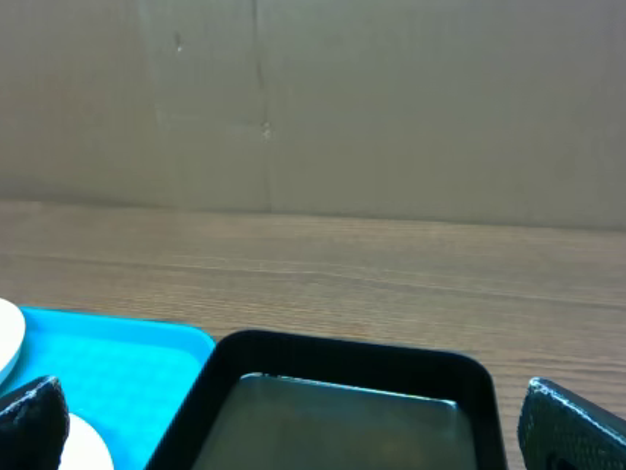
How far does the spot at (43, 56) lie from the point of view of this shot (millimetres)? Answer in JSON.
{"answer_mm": 619}
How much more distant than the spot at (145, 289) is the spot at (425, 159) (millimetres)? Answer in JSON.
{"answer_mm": 104}
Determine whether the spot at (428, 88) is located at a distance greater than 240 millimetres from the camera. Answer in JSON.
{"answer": true}
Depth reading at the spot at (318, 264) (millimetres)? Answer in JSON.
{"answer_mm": 524}
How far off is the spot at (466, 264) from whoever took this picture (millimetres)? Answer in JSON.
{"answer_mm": 518}
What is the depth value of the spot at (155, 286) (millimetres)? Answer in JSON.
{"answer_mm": 489}
